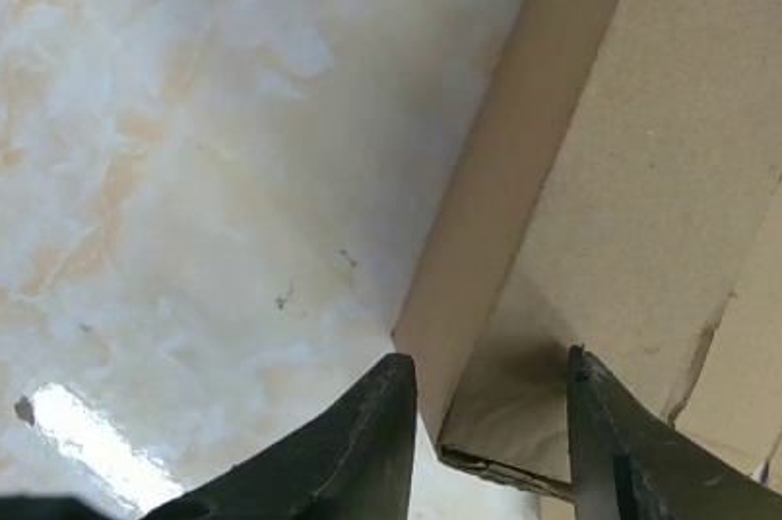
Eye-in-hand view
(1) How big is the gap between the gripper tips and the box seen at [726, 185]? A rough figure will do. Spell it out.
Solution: sixty millimetres
